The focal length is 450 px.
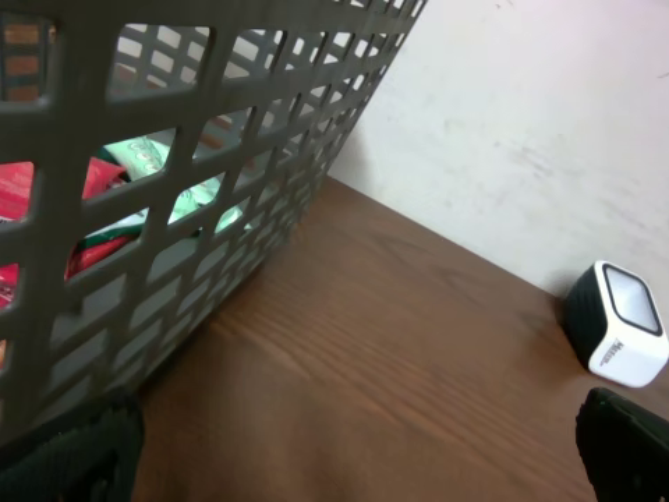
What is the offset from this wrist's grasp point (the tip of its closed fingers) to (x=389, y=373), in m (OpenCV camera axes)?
(0.040, 0.064, 0.265)

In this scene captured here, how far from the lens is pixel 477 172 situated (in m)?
0.569

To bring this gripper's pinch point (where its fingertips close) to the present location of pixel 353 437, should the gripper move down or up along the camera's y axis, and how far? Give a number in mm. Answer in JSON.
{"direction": "down", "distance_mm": 89}

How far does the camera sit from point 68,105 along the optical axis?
2.90 inches

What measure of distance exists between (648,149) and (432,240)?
0.898 ft

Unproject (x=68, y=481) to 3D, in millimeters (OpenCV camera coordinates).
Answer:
(-44, 38, 76)

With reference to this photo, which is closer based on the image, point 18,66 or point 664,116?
point 18,66

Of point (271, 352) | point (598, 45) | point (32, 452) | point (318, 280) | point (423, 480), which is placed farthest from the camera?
point (598, 45)

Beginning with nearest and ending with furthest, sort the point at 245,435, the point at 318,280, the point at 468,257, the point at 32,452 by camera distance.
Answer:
the point at 32,452
the point at 245,435
the point at 318,280
the point at 468,257

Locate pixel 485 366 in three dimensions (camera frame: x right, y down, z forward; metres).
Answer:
(0.143, 0.108, 0.418)

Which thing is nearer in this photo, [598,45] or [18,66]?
[18,66]

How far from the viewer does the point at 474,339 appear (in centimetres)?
44.6

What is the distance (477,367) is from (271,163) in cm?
30.8

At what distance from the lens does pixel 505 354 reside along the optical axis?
44.7cm

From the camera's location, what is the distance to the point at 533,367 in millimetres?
449

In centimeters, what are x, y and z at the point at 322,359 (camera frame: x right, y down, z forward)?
(-0.8, 8.2, 34.3)

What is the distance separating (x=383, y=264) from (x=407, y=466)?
0.236 metres

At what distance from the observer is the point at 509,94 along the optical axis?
522mm

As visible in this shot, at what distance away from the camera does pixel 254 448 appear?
26.3 cm

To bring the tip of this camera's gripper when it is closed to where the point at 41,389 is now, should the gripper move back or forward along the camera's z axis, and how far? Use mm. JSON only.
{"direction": "forward", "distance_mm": 24}

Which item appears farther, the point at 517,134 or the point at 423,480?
the point at 517,134

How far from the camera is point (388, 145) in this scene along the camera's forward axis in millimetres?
585

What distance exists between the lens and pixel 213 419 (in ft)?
0.883

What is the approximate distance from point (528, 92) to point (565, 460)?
1.286 feet

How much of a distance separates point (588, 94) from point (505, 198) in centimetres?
15.2

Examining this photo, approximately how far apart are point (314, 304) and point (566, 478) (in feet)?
0.798

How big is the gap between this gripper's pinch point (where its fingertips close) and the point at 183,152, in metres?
0.073
